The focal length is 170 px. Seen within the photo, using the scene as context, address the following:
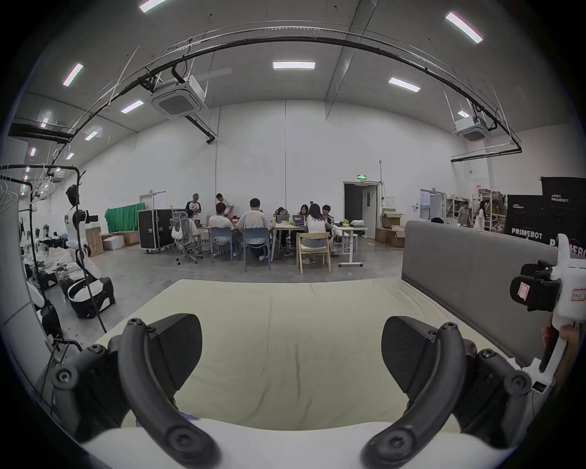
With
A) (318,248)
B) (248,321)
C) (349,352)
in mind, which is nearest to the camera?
(349,352)

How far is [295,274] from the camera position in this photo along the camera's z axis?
2.969 meters

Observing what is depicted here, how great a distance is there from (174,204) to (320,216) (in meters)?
5.961

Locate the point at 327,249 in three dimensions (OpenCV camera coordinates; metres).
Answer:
(0.602, 0.243, 3.058)

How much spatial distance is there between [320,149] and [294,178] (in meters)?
1.497

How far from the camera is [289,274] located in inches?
116.97

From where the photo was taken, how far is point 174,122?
529.0 cm

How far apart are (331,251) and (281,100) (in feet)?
19.497

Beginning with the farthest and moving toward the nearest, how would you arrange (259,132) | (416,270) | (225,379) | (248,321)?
(259,132) > (416,270) > (248,321) > (225,379)

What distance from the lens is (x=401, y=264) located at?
3245 mm

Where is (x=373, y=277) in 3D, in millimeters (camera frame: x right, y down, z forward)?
(1355, 705, 2689)

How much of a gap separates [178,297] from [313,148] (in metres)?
6.144

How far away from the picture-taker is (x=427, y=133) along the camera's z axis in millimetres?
5673

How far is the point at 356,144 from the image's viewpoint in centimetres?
576.2

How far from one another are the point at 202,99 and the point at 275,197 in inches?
155.48

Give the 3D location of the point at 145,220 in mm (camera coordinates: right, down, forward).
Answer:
(-4302, -431, 3840)

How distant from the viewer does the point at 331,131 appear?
5669mm

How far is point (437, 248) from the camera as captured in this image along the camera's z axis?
0.899 m

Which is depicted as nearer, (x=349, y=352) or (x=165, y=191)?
(x=349, y=352)

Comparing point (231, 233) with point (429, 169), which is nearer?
point (231, 233)

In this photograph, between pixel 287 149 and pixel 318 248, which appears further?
pixel 287 149

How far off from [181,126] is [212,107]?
5.026ft

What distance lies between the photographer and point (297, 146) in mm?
5729
